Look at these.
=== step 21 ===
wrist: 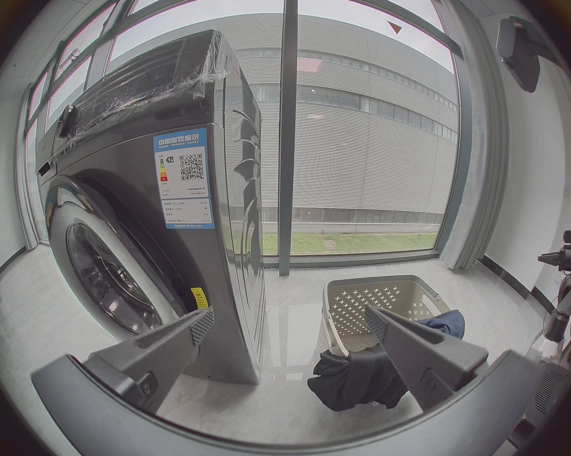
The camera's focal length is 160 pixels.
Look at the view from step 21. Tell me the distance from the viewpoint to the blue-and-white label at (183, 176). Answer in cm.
15.0 cm.

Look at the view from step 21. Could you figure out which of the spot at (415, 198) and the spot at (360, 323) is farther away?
The spot at (415, 198).

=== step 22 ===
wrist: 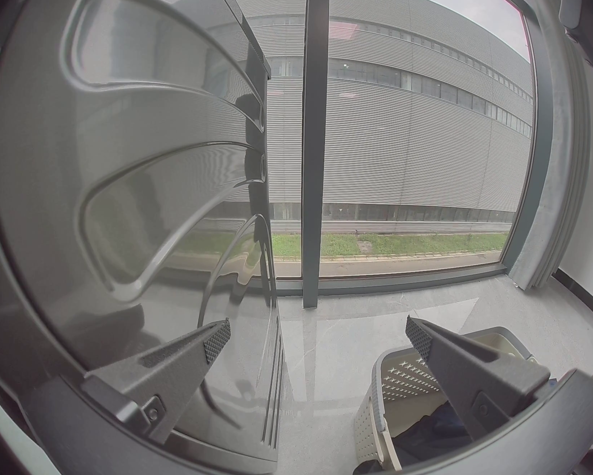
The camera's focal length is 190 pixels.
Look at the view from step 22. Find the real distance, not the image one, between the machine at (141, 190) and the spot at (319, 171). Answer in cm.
56.7 cm.

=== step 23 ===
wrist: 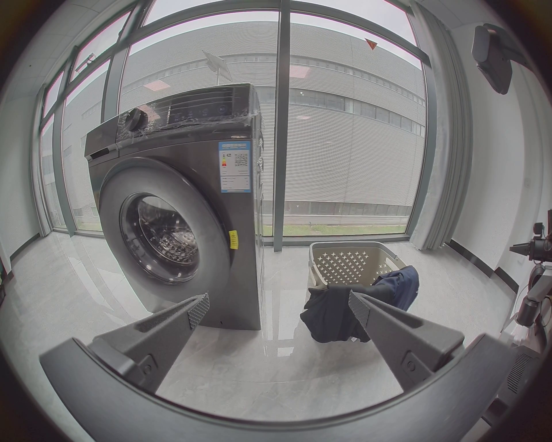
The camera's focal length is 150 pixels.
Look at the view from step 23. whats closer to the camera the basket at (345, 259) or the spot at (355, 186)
The basket at (345, 259).

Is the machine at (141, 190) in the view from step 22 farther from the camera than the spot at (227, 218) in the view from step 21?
No.

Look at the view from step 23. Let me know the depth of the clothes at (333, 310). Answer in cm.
37.0 cm.

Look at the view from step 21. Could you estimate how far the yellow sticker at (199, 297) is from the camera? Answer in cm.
21.8 cm.

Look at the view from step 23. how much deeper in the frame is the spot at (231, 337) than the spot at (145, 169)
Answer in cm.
25.9 cm.

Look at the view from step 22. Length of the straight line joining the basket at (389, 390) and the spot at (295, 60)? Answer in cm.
108.6 cm.

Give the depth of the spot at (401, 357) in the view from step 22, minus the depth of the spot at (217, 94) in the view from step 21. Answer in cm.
17.0 cm.

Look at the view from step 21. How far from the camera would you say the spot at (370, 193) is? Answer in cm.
98.6 cm.

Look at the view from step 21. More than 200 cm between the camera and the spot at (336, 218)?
No.

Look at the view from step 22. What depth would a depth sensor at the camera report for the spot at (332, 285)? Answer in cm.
91.3 cm.

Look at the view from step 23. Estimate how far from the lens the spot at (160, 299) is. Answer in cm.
48.0 cm.

